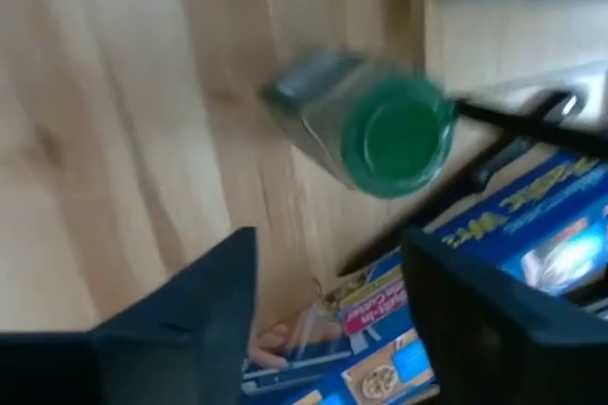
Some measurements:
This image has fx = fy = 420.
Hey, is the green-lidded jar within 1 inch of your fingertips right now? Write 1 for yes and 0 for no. 0
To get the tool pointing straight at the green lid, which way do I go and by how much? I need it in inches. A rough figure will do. 1 inch right, 1 inch up
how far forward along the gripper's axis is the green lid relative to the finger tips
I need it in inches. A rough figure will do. 2 inches
